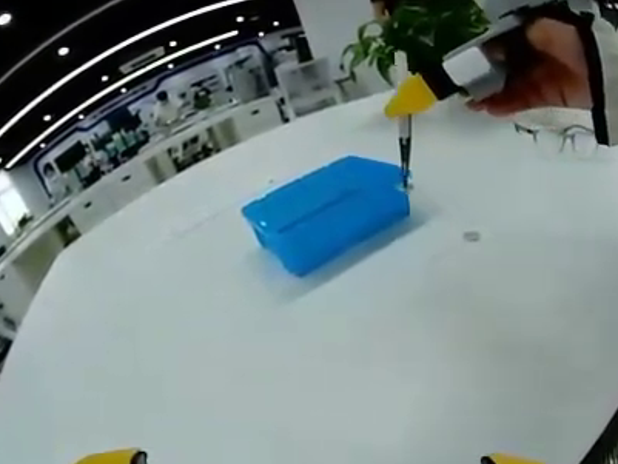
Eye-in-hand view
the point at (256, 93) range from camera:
3191 mm
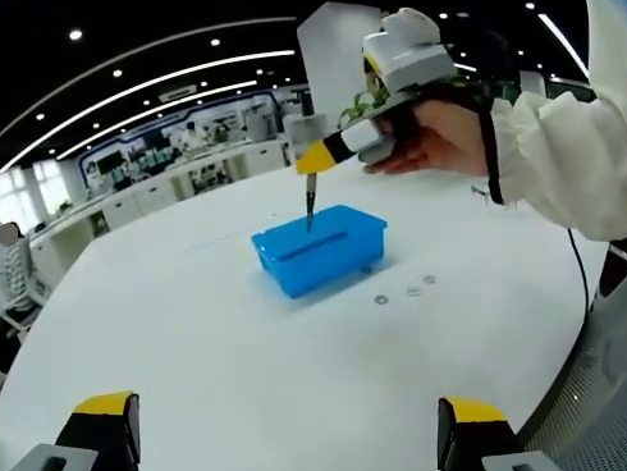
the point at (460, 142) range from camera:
195 mm
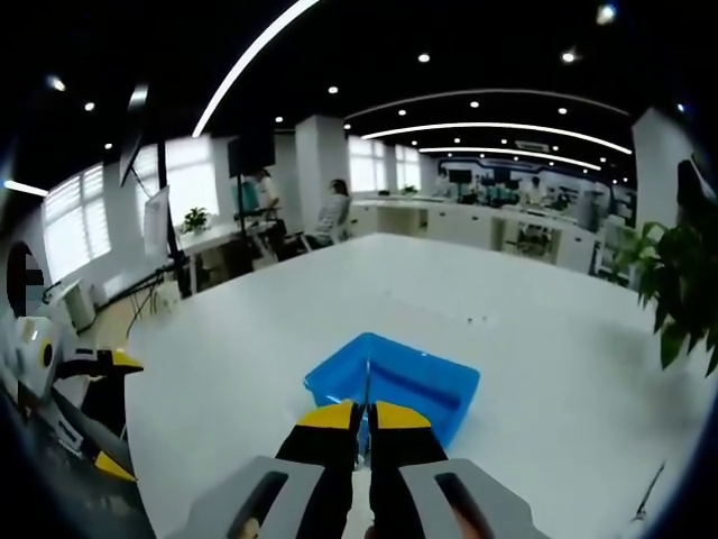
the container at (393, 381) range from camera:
301 mm
